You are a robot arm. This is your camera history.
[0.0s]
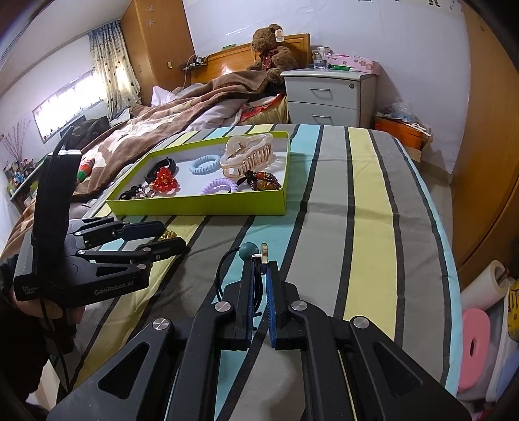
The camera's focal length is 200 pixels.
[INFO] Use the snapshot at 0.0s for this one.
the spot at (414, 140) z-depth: 76.2 cm
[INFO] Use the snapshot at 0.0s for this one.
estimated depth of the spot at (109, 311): 15.1 cm
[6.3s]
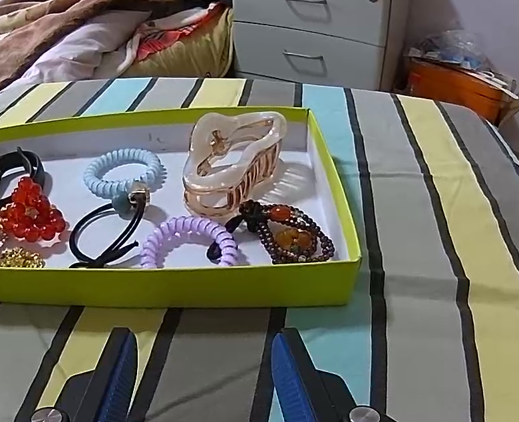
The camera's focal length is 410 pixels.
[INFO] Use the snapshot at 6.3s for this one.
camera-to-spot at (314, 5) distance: 85.2 cm
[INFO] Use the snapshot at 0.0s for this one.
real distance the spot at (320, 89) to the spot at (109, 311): 101.8 cm
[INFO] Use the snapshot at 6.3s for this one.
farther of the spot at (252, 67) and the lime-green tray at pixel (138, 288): the spot at (252, 67)
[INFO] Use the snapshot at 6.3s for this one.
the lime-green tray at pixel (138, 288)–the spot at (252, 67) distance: 93.4 cm
